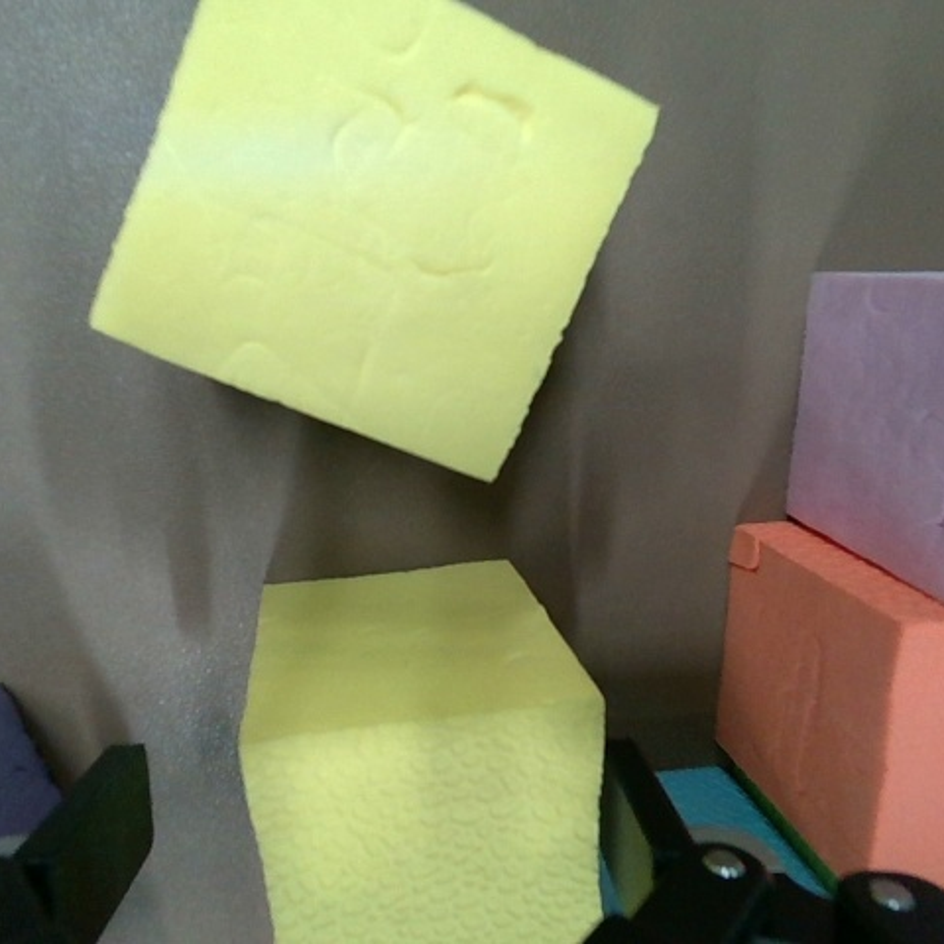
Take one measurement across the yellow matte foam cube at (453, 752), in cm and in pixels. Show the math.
Real size: about 5.8 cm
Edges: (242, 752), (600, 752)
Size in the image = 600 - 242 = 358 px
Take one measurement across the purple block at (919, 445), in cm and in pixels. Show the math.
Real size: about 6.0 cm
Edges: (919, 274), (919, 589)
Size in the image = 589 - 274 = 315 px
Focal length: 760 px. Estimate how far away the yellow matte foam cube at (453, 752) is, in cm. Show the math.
Depth = focal length * real size / size in the image = 760 * 5.8 / 358 = 12.3 cm
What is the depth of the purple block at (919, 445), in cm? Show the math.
Depth = focal length * real size / size in the image = 760 * 6.0 / 315 = 14.5 cm
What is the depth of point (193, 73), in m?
0.097
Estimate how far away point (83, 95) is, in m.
0.147
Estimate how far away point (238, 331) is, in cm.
10.5
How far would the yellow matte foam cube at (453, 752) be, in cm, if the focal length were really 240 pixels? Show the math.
Depth = focal length * real size / size in the image = 240 * 5.8 / 358 = 3.9 cm
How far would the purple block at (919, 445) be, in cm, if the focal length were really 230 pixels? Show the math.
Depth = focal length * real size / size in the image = 230 * 6.0 / 315 = 4.4 cm
